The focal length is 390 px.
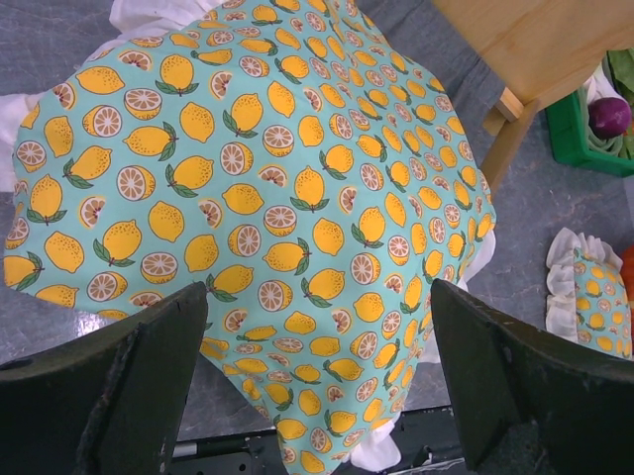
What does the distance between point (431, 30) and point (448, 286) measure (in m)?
0.504

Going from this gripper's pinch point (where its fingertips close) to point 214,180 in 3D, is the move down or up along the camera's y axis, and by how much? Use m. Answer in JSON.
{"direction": "up", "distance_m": 0.054}

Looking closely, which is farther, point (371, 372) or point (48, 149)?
point (371, 372)

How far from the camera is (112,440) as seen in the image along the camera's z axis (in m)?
0.081

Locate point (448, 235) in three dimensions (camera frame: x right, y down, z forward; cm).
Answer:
(9.9, -0.3, 30.8)

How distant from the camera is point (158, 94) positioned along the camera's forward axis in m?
0.229

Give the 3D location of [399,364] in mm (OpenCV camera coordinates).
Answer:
(58, 97, 296)

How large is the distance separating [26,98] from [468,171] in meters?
0.331

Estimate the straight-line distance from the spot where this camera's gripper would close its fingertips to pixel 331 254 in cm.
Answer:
9.9

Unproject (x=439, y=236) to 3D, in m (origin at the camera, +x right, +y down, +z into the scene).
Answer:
(0.090, -0.002, 0.301)

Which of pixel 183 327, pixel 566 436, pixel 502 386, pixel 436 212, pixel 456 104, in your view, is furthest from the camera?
pixel 456 104

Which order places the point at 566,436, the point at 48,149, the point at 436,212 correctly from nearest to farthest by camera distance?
the point at 566,436
the point at 48,149
the point at 436,212

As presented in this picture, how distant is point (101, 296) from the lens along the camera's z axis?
0.702ft

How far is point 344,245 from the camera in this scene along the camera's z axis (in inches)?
9.87

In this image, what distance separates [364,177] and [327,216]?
40 mm

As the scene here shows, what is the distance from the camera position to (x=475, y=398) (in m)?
0.105

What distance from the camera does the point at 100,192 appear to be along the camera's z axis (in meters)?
0.214

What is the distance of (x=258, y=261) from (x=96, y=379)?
16.0 centimetres

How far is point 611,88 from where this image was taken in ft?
2.358

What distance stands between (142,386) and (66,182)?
0.166 m

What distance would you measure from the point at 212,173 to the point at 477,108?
43.7cm

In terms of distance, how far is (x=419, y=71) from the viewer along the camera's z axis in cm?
39.7

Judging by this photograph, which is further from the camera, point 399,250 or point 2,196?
point 2,196

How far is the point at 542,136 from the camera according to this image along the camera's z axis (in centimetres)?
70.2

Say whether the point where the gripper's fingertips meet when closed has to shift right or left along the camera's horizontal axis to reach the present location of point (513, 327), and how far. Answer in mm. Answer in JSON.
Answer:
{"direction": "right", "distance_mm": 50}

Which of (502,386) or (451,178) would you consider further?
(451,178)

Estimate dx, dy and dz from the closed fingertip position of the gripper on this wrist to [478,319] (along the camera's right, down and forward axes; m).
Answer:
(0.044, 0.002, -0.047)
